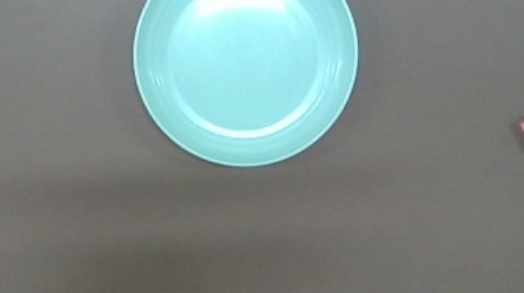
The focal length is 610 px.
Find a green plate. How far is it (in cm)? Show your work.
Pixel: (245, 54)
Edge pixels: (132, 54), (358, 54)
Apparent size = 358 - 132 = 226 px
True size: about 20.0 cm
Depth = focal length * true size / apparent size = 610 * 20.0 / 226 = 54.0 cm
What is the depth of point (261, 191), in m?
0.58
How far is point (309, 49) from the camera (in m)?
0.56
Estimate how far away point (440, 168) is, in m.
0.58
